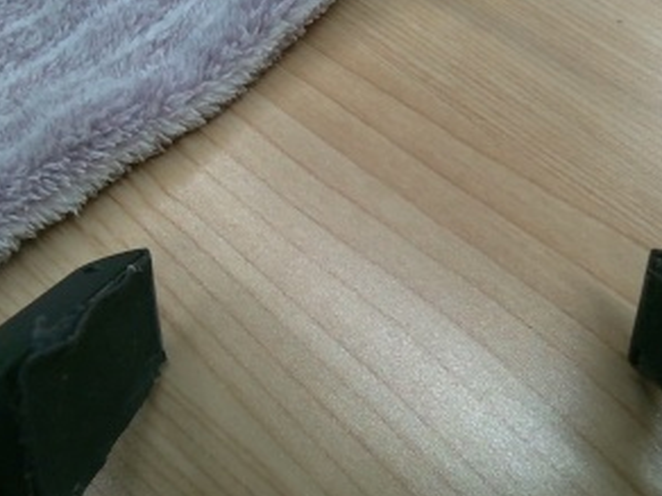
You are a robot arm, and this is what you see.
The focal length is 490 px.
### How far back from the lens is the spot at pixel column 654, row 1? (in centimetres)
13.9 centimetres

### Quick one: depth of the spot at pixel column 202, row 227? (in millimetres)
112 millimetres

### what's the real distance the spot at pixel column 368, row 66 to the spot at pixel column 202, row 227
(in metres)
0.062 metres

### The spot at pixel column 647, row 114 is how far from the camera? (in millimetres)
122 millimetres

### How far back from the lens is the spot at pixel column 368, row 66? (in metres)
0.132 metres

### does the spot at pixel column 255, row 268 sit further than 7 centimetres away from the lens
yes

